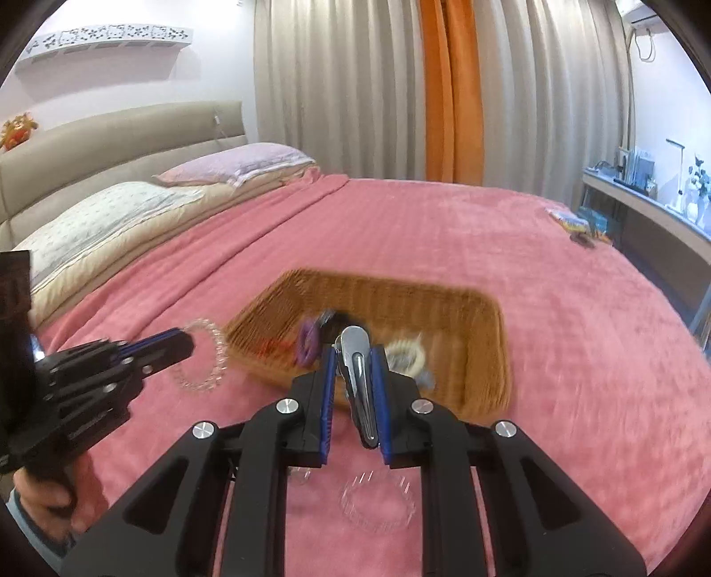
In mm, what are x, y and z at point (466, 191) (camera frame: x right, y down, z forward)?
(507, -442, 1119)

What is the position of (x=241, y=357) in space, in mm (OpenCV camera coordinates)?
(-108, 66, 243)

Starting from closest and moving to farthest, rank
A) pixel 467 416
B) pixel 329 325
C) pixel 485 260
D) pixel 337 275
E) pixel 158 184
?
pixel 467 416 → pixel 329 325 → pixel 337 275 → pixel 485 260 → pixel 158 184

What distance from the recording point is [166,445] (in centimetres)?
20.4

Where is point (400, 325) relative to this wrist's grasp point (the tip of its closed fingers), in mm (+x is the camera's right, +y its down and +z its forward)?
(59, 11, 226)

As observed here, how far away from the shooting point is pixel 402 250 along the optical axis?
576 mm

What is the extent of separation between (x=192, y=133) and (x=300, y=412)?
1681 mm

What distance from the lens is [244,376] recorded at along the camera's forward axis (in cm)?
29.8

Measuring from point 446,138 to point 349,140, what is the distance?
2.352 ft

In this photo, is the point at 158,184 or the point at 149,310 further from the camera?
the point at 158,184

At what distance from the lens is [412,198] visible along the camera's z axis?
99.2 centimetres

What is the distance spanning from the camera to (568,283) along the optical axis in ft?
1.405

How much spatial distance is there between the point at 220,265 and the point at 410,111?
174.0cm

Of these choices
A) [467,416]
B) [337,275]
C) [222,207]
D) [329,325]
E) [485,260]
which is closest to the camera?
[467,416]

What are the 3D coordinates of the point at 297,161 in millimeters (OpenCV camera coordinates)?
(-296, -655, 1287)

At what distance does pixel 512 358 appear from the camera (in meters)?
0.294

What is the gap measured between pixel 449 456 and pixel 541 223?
94.9 cm

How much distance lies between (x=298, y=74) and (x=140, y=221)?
6.218 ft

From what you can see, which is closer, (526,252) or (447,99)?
(526,252)

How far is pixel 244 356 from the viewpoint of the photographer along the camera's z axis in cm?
24.5

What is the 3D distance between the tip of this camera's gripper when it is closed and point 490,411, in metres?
0.127

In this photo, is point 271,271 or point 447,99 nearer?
point 271,271

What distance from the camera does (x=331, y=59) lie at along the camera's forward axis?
1.520 meters

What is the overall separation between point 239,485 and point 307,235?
667 millimetres

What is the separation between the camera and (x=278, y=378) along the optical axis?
22.6 centimetres

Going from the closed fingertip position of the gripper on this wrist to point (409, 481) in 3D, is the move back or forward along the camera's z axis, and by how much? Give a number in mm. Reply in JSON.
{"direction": "forward", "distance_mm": 58}

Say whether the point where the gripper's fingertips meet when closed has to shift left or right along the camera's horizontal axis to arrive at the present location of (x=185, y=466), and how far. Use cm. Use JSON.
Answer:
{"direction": "left", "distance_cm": 4.5}
